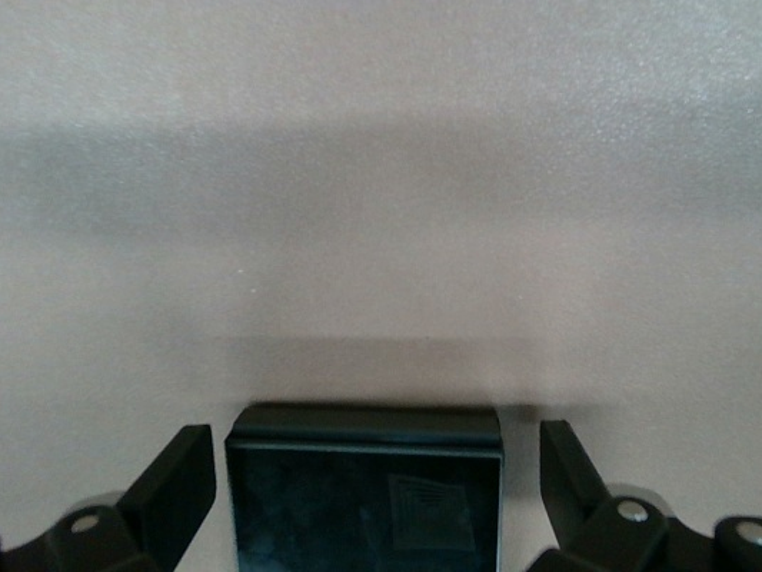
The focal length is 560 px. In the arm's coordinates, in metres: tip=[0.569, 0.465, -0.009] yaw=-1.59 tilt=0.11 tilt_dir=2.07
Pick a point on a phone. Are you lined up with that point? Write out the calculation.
Phone: at (363, 486)
Where the gripper would land: (377, 432)
Gap right in the picture ≈ 0.000 m
Gap up in the picture ≈ -0.002 m
Picture right, in the arm's axes = (cos(yaw), sin(yaw)) = (cos(-1.59), sin(-1.59)) = (-0.019, -1.000)
Picture up, in the arm's axes = (-sin(yaw), cos(yaw)) = (1.000, -0.019)
Move = gap right * picture right + gap up * picture up = 0.000 * (-0.019, -1.000) + (-0.002) * (1.000, -0.019) = (-0.002, 0.000) m
Goal = tip + move = (0.569, 0.465) + (-0.002, 0.000) = (0.567, 0.465) m
Distance to move = sqrt((-0.002)^2 + 0.000^2) = 0.002 m
Lined up (within 0.02 m)? 0.002 < 0.02, so yes
